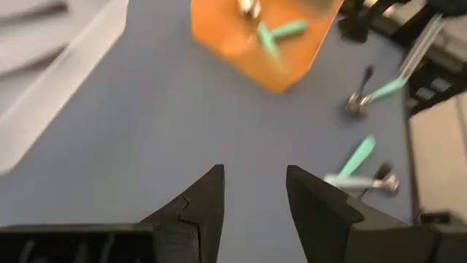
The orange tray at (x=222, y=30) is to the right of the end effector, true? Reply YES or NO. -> NO
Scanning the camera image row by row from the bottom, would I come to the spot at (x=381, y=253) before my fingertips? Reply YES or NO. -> YES.
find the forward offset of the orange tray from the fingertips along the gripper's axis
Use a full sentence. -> The fingertips would come level with the orange tray after a forward move of 25.6 cm.
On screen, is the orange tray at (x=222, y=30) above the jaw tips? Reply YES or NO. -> YES.
